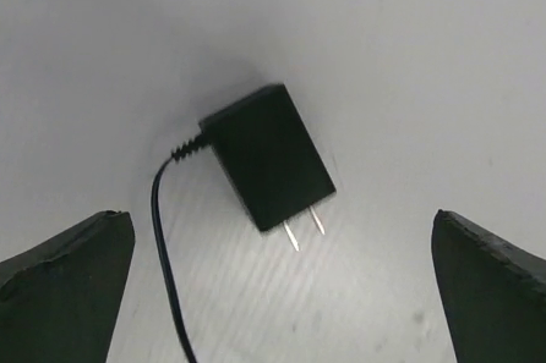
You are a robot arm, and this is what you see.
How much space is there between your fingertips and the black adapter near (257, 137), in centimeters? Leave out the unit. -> 6.6
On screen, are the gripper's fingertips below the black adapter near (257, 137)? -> yes
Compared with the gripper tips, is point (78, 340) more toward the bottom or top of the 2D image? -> bottom
